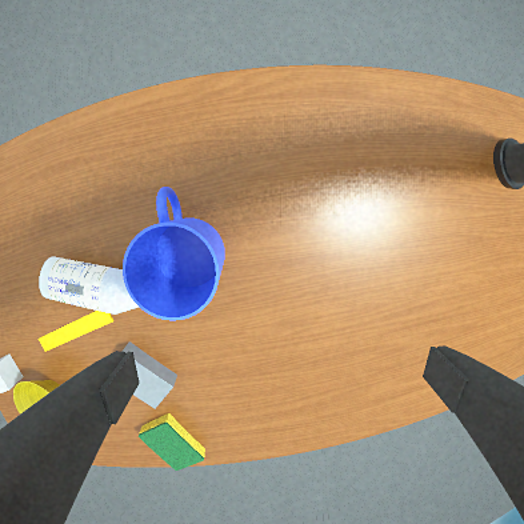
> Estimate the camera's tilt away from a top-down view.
11 deg.
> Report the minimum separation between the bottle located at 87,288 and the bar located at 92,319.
15 millimeters.
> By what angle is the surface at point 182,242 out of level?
0 deg.
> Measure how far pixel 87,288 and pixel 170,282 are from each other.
106 millimeters.
